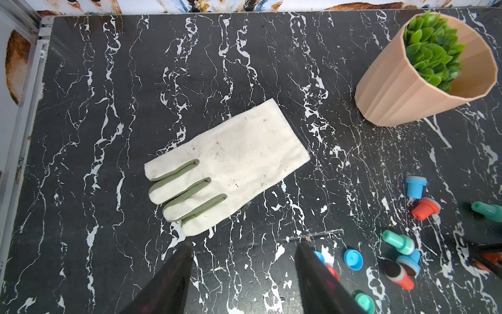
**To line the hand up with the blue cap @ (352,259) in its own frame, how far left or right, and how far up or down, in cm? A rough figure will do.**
17 cm right, 18 cm down

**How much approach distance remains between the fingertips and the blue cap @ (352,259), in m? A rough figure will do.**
0.11 m

